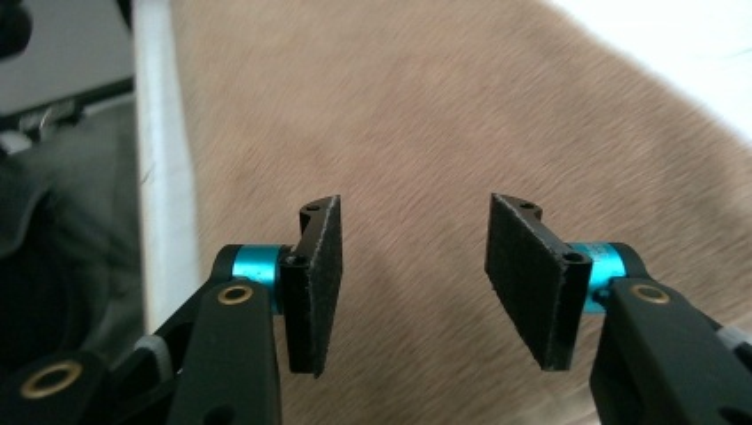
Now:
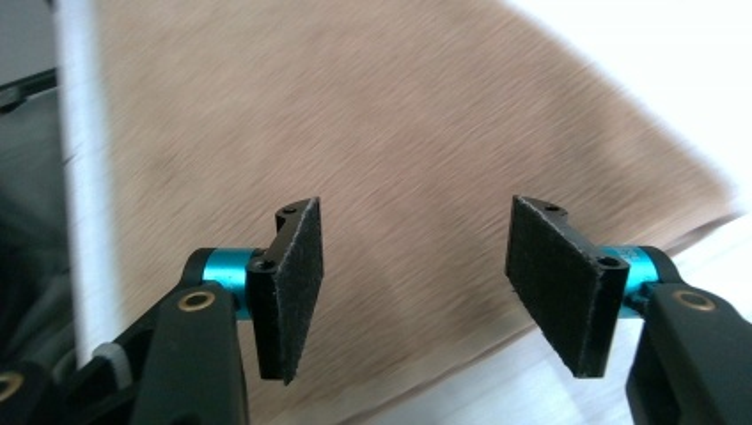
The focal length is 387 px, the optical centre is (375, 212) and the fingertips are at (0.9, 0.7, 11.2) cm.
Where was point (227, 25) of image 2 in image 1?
[308, 47]
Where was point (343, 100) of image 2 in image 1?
[431, 126]
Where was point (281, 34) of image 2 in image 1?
[363, 58]
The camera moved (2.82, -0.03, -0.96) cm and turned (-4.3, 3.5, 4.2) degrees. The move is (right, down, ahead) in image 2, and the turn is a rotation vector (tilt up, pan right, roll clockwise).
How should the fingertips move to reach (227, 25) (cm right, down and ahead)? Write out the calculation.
In image 1: (308, 47)
Lens distortion: small
With the camera's turn undone = (308, 47) rotated by (4.3, -3.5, -4.2) degrees = (267, 15)
Parallax in x = 267 − 227 = 40 px
Pixels from centre = 267 − 375 = -108 px
Depth = (focal length × move right − pixels from centre × move ahead) / parallax = (387 × 2.82 − (-108) × (-0.96)) / 40 = (1091.34 − 103.68) / 40 = 987.66 / 40 = 24.7 cm
Right of the camera = (x − centre x) × depth / focal length = (227 − 375) × 24.7 / 387 = -9.4 cm
Down from the camera = (y − centre y) × depth / focal length = (25 − 212) × 24.7 / 387 = -11.9 cm
Offset = (right, down, depth) − fingertips = (-9.4, -11.9, 24.7) − (0.9, 0.7, 11.2) = (-10.3, -12.6, 13.5) cm
Would the fingertips close on that exact spot? no
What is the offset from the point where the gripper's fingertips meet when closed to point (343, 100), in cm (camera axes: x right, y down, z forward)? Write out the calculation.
In image 1: (431, 126)
Lens distortion: small
With the camera's turn undone = (431, 126) rotated by (4.3, -3.5, -4.2) degrees = (400, 93)
Parallax in x = 400 − 343 = 57 px
Pixels from centre = 400 − 375 = 25 px
Depth = (focal length × move right − pixels from centre × move ahead) / parallax = (387 × 2.82 − 25 × (-0.96)) / 57 = (1091.34 − (-24)) / 57 = 1115.34 / 57 = 19.6 cm
Right of the camera = (x − centre x) × depth / focal length = (343 − 375) × 19.6 / 387 = -1.6 cm
Down from the camera = (y − centre y) × depth / focal length = (100 − 212) × 19.6 / 387 = -5.7 cm
Offset = (right, down, depth) − fingertips = (-1.6, -5.7, 19.6) − (0.9, 0.7, 11.2) = (-2.5, -6.4, 8.4) cm
Would the fingertips close on that exact spot? no
